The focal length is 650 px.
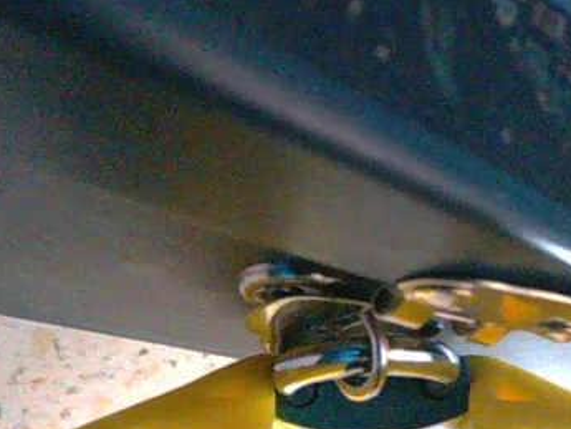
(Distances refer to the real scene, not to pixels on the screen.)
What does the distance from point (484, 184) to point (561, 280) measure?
0.02 m

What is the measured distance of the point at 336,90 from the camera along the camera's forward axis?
0.134ft

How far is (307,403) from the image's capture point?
8.7cm

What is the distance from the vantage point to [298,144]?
0.04 metres

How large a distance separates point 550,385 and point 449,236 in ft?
0.12

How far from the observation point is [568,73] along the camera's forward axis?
0.06 meters

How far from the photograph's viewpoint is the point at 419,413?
84mm

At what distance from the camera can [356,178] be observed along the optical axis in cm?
4.6

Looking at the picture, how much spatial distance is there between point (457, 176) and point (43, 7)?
0.03 m

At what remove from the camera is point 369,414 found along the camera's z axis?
3.34 inches

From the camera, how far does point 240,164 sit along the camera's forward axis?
0.05 m

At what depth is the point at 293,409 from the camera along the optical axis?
83 mm

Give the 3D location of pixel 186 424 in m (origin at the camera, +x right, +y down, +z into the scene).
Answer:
(-0.011, 0.023, 0.075)

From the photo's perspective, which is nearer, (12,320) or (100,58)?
(100,58)

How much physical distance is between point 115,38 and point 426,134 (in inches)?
0.87

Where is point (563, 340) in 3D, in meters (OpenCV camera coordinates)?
(0.034, 0.015, 0.077)

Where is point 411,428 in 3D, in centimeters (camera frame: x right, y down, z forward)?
(1.6, 2.7, 8.3)

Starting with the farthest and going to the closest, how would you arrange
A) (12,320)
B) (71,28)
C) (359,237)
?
(12,320) → (359,237) → (71,28)

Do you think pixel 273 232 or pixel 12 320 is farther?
pixel 12 320

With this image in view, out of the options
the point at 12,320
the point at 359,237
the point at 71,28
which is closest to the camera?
the point at 71,28

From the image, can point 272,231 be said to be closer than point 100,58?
No
